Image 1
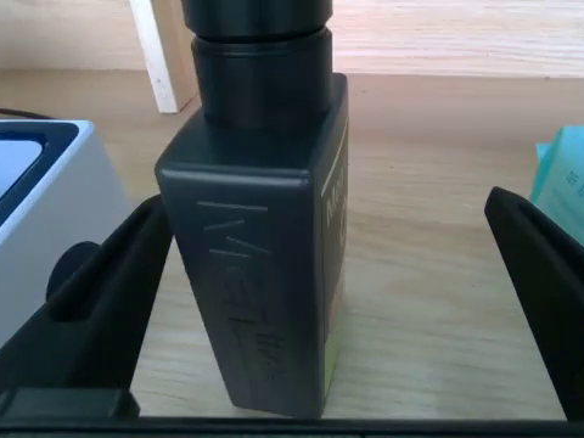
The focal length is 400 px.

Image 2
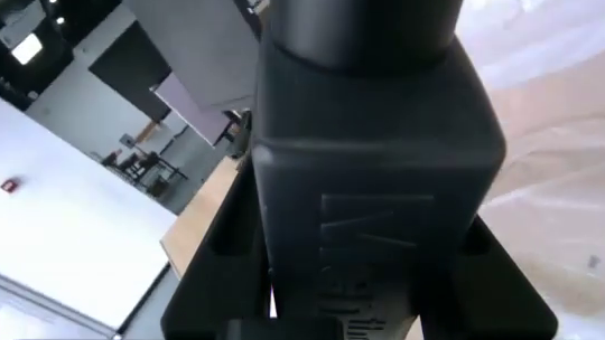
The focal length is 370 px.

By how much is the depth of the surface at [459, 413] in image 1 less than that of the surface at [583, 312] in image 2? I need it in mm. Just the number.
31
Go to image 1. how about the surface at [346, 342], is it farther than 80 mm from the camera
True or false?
True
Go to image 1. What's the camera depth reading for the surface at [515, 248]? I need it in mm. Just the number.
104
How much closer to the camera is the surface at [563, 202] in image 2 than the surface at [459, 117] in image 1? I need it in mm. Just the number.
79
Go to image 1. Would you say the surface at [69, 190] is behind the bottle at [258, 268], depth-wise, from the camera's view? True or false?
True
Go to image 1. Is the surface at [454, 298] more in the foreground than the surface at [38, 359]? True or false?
False
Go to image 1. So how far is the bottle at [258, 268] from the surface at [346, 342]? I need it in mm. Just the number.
98
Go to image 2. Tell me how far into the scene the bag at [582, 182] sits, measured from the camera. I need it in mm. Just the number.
229
